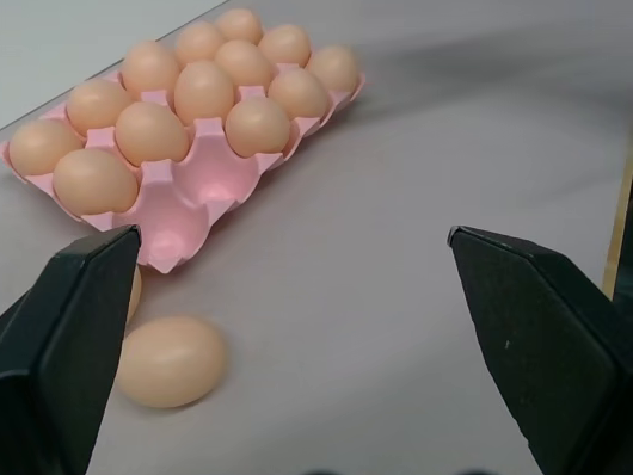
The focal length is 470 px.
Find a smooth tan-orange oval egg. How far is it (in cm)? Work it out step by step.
Position in the image: (174, 358)
Edge pixels: (171, 316), (171, 407)
Span in the image = 407 - 316 = 91 px
Actual span: about 3.7 cm
Distance = focal length * actual span / span in the image = 470 * 3.7 / 91 = 19.1 cm
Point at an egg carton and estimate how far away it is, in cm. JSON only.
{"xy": [185, 195], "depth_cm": 26.0}
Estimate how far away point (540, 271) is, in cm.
7.4
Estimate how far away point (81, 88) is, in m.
0.278
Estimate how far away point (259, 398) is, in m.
0.204
